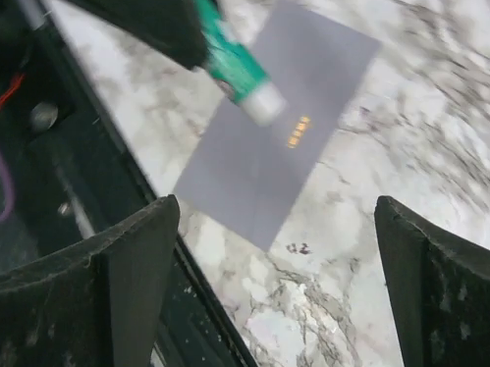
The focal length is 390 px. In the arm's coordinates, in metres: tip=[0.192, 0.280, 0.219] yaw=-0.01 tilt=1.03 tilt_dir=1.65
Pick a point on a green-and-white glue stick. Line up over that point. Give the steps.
Green-and-white glue stick: pixel (241, 78)
Spot straight below the gripper: (322, 211)
Offset right in the picture ≈ -0.013 m
Offset up in the picture ≈ 0.051 m
Picture right, in the arm's axes = (cos(yaw), sin(yaw)) = (cos(-0.01), sin(-0.01)) = (1.000, -0.010)
Picture up, in the arm's axes = (-sin(yaw), cos(yaw)) = (0.010, 1.000)
Move = offset right × picture right + offset up × picture up = -0.013 × (1.000, -0.010) + 0.051 × (0.010, 1.000) = (-0.012, 0.051) m
New position = tip + move = (0.192, 0.280) + (-0.012, 0.051) = (0.180, 0.331) m
Length of the move = √((-0.012)² + 0.051²) = 0.052 m
Lined up already (within 0.02 m)? 0.052 ≥ 0.02, so no
